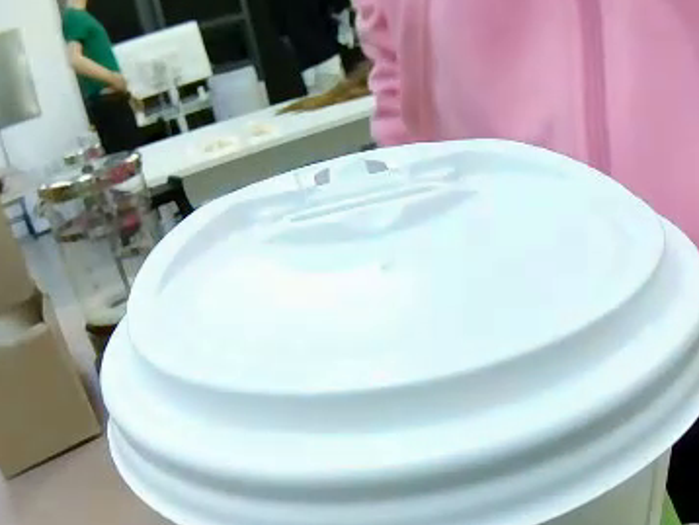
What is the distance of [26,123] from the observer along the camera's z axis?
5819mm

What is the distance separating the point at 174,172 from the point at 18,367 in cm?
105.9

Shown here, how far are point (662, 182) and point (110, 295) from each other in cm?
43.1

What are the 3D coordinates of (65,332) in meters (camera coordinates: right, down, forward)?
(-0.297, 0.071, 0.701)

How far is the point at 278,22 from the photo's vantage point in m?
4.569

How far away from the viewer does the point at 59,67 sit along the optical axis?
5.891 m

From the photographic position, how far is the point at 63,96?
5.958 meters

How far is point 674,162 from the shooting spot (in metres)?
0.238

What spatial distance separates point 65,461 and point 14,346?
0.289 ft

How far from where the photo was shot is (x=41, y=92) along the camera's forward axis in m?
5.855

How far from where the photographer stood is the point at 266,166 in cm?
160.0

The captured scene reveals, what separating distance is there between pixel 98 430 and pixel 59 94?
6.199 metres

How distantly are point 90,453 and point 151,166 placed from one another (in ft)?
3.967

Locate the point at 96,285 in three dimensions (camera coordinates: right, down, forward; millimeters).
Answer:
(-202, 17, 544)

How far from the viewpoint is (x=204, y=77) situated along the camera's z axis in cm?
494.4

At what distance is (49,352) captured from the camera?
1.508 ft

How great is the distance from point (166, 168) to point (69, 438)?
113.5 centimetres

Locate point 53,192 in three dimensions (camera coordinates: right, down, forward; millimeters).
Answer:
(-225, -54, 508)
